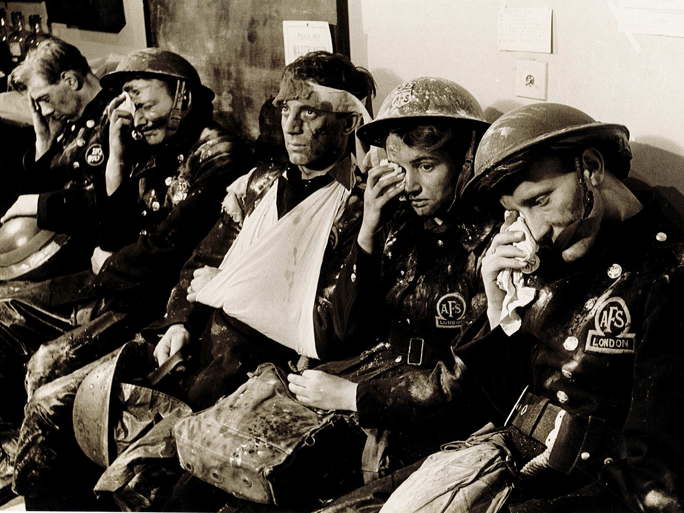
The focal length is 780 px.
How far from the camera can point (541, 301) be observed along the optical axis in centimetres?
191

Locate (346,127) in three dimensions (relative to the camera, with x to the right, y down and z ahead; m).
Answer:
(0.01, -0.41, 2.49)

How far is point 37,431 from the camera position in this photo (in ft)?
9.77

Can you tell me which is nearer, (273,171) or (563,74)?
(563,74)

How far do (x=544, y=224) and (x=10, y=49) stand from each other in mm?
2414

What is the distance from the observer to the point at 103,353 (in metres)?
3.04

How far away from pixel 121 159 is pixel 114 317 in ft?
2.01

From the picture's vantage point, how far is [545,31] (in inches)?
80.9

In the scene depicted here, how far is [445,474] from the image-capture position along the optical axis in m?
2.00

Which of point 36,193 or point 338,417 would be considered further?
point 36,193

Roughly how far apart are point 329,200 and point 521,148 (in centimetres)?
86

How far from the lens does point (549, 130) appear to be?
1.78 metres

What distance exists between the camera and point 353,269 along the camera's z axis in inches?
90.1

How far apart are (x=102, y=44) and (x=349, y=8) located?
1059 millimetres

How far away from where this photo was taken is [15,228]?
128 inches

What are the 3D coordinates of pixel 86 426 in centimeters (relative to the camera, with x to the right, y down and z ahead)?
(-93, 62, 283)

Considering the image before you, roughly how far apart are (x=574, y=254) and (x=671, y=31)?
57 centimetres

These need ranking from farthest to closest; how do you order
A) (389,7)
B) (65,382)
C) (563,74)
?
(65,382)
(389,7)
(563,74)

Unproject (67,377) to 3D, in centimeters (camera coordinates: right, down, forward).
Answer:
(-105, 46, 298)

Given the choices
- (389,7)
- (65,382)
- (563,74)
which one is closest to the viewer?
(563,74)

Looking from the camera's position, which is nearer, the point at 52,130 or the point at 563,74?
the point at 563,74

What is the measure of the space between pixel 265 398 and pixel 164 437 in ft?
1.34

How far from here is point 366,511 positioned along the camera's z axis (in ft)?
7.11
